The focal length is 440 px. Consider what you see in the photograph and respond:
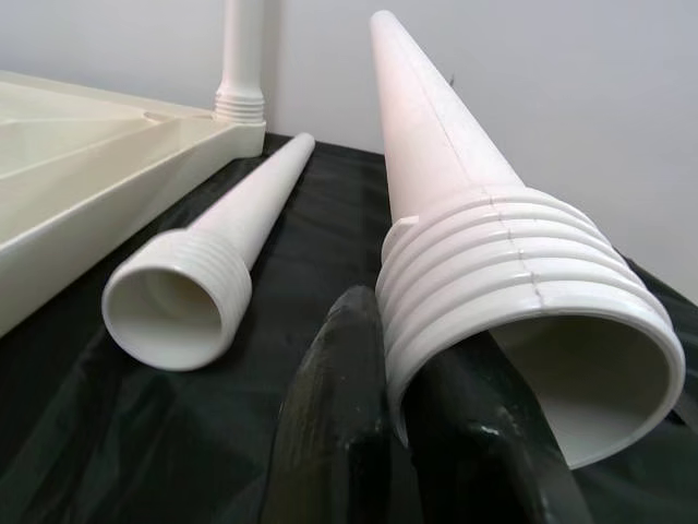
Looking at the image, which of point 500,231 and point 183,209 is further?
point 183,209

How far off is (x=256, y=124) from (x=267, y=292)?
0.923 ft

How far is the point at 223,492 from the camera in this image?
132mm

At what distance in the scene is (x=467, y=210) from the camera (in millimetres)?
75

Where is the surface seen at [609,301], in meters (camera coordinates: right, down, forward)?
(0.034, 0.006, 0.058)

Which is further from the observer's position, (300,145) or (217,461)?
(300,145)

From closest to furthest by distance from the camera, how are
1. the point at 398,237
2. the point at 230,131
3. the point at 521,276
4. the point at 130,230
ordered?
1. the point at 521,276
2. the point at 398,237
3. the point at 130,230
4. the point at 230,131

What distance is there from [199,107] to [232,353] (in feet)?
1.373

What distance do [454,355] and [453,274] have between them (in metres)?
0.012

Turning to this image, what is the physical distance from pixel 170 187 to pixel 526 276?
277mm

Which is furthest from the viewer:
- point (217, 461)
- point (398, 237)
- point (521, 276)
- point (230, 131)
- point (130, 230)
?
point (230, 131)

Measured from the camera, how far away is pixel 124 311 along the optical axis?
17.0 centimetres

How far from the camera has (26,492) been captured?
12.2 cm

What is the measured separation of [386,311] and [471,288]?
17 mm

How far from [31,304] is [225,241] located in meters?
0.082

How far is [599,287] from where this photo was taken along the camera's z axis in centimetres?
6.0

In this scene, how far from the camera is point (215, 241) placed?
7.01 inches

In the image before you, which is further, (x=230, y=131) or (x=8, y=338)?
(x=230, y=131)

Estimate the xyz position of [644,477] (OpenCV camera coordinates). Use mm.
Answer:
(114, 86, 171)

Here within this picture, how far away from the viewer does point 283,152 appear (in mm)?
396

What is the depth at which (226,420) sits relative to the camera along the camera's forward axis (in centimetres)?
15.6

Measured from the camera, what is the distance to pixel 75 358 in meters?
0.167

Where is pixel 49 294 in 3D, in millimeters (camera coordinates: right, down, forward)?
(-128, 17, 187)
